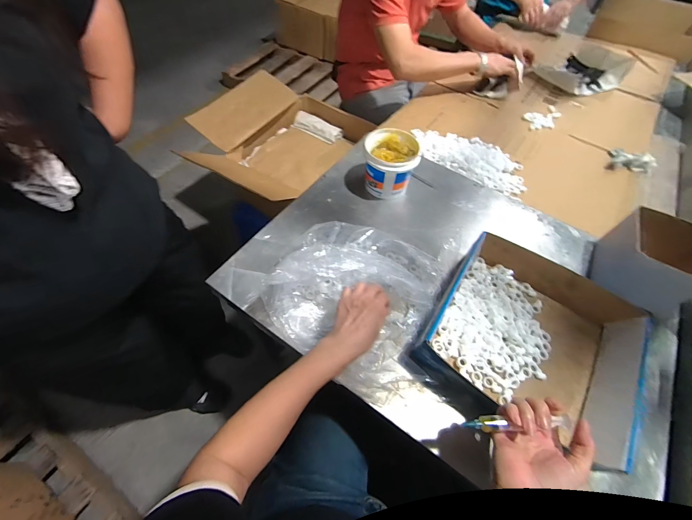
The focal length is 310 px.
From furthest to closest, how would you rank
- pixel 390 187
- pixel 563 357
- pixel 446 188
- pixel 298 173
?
pixel 298 173 → pixel 446 188 → pixel 390 187 → pixel 563 357

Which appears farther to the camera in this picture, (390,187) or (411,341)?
(390,187)

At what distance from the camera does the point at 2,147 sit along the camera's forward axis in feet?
1.02

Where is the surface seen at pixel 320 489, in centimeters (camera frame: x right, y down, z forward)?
(-4.5, 39.9, 54.2)

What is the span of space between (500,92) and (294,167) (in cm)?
80.6

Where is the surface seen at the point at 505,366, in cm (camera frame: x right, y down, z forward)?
(27.8, 18.6, 54.4)

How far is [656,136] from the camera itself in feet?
3.96

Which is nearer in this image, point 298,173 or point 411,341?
point 411,341

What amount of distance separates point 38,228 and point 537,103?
146.5 centimetres

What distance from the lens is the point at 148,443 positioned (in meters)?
1.16

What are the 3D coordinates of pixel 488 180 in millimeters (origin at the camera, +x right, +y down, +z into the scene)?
(397, -223, 869)

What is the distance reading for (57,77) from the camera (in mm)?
372

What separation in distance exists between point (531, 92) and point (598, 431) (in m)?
1.21

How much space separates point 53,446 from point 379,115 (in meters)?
1.66

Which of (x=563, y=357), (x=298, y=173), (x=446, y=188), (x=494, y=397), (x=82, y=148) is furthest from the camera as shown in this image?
(x=298, y=173)

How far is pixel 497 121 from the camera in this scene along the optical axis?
3.496 ft

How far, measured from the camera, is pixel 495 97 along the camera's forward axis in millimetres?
1152

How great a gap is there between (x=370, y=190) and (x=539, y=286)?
0.42m

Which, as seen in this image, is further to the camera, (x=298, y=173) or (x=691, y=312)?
(x=298, y=173)

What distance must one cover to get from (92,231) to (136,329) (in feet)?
1.10

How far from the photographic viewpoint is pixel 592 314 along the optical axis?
0.61 m

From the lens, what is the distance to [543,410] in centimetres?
37.0

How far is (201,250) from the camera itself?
1938mm
